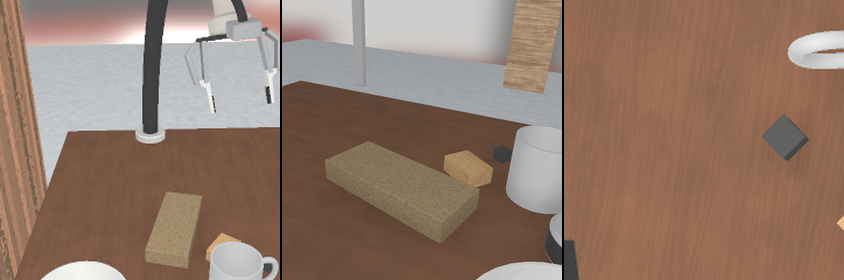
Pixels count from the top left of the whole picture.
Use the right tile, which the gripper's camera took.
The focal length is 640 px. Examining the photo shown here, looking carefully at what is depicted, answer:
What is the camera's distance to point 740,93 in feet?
1.457

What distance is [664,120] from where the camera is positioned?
458 millimetres

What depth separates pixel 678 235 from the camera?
17.58 inches

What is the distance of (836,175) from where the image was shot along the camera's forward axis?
1.377ft

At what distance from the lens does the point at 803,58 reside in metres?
0.386

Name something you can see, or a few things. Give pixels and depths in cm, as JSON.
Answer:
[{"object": "cube", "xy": [785, 138], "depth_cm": 41.1}]
